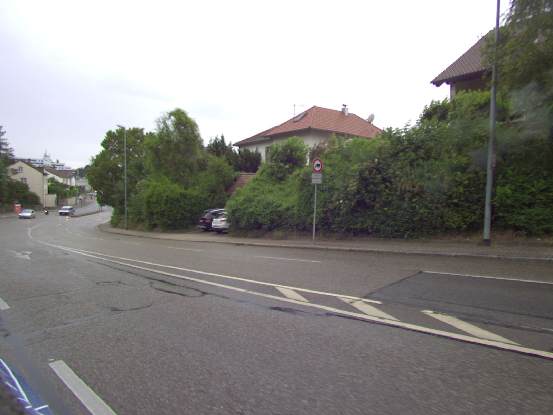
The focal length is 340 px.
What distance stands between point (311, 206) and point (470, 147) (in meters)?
7.31

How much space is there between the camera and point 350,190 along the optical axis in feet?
48.5

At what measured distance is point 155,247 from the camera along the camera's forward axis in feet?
60.2

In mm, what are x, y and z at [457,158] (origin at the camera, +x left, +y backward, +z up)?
(-6303, -11852, 1657)

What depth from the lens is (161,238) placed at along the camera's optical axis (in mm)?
25628

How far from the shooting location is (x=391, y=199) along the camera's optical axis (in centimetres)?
1377

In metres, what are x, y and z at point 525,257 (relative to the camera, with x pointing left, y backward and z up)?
(-7.03, -9.54, -1.36)

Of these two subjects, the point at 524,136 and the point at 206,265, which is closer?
the point at 206,265

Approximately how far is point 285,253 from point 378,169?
5.17 meters

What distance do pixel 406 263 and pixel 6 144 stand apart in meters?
91.0

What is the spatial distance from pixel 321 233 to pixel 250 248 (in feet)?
11.4

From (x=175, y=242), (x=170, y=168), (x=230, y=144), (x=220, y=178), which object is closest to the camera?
(x=175, y=242)

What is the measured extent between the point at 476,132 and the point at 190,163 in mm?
24713

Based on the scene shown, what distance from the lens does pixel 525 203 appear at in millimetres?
11000

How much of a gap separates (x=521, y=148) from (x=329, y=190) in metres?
7.57

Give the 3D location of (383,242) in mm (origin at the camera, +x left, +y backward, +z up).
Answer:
(-4391, -14053, -1401)

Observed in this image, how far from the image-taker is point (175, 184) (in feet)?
103

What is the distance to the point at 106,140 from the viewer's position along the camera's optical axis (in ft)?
161

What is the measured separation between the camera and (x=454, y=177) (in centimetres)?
1184

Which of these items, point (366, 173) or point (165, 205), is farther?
point (165, 205)

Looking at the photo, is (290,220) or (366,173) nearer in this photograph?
(366,173)

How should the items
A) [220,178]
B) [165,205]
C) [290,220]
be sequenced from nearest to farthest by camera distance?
[290,220]
[165,205]
[220,178]

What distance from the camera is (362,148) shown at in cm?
1663
